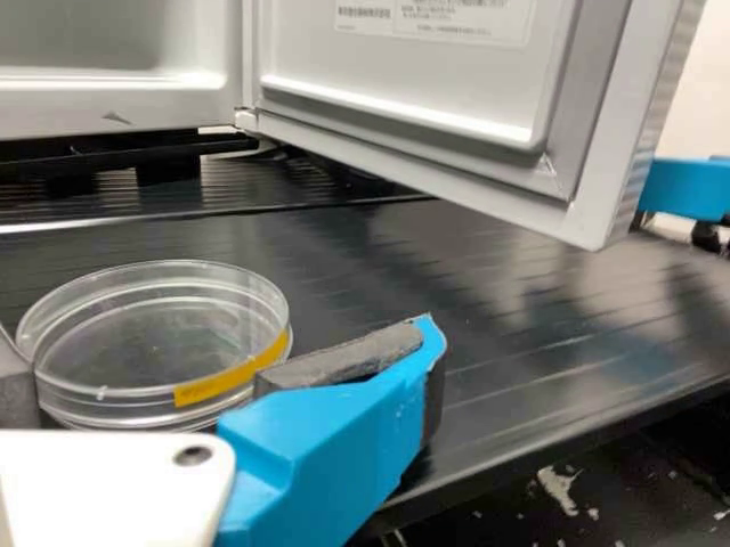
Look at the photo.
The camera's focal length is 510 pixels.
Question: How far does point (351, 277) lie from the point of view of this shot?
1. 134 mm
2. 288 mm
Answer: 2. 288 mm

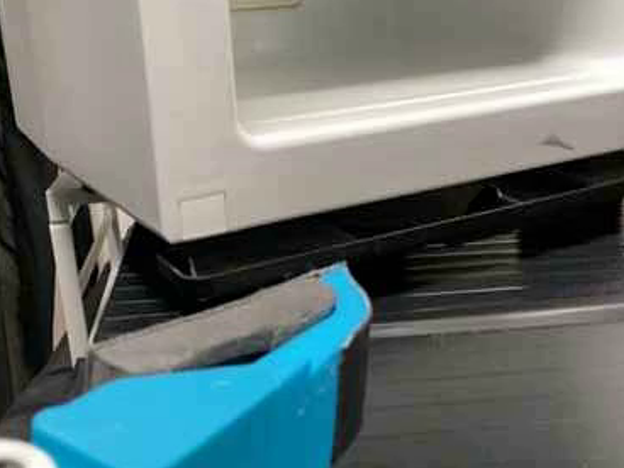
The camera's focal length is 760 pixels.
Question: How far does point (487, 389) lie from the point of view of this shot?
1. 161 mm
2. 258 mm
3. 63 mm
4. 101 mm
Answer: 2. 258 mm

